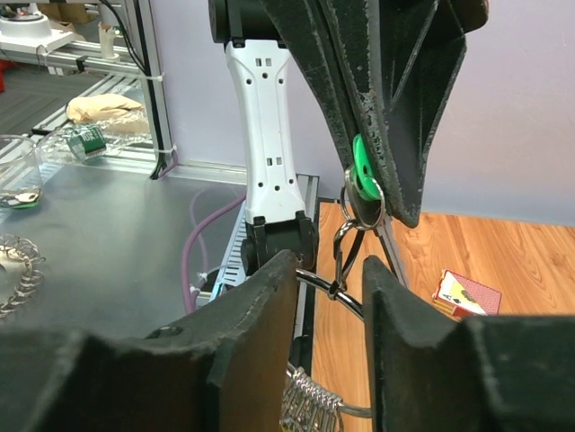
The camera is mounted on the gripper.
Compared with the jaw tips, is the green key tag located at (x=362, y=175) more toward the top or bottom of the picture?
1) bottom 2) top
2
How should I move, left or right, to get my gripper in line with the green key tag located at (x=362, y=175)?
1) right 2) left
1
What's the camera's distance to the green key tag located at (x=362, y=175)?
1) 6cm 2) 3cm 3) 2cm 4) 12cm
4
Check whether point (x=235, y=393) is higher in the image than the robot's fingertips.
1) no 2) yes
1
